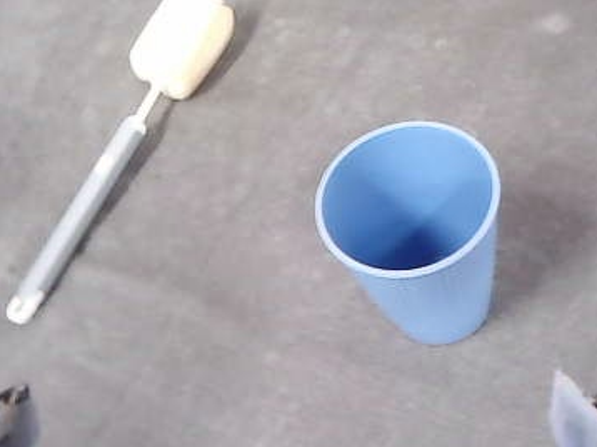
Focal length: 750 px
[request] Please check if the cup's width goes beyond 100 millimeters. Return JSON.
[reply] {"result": false}
